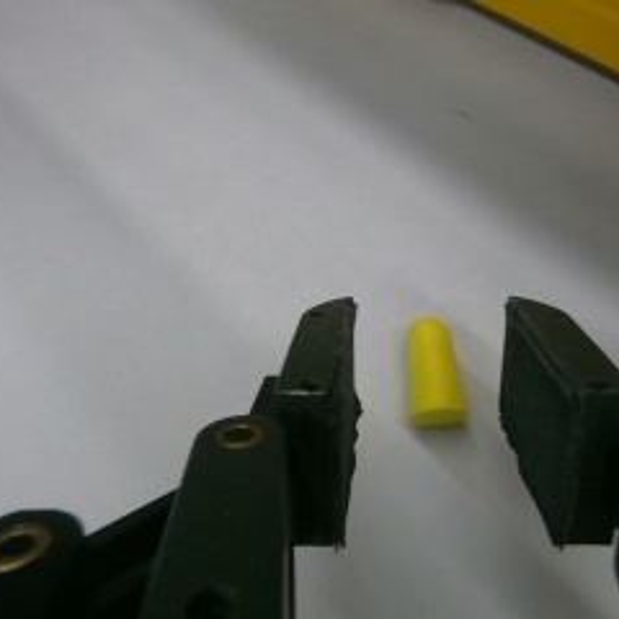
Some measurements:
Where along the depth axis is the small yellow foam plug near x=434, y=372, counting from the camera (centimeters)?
11.7cm.
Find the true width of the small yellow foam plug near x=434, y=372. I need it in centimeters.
1.0cm.
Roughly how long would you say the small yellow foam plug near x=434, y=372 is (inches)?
0.9in.
